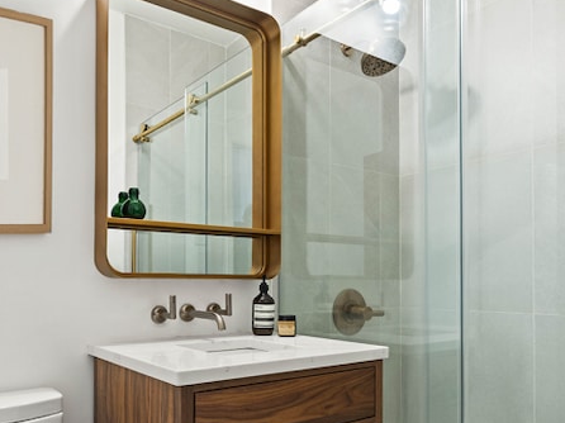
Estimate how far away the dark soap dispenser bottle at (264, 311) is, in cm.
191.3
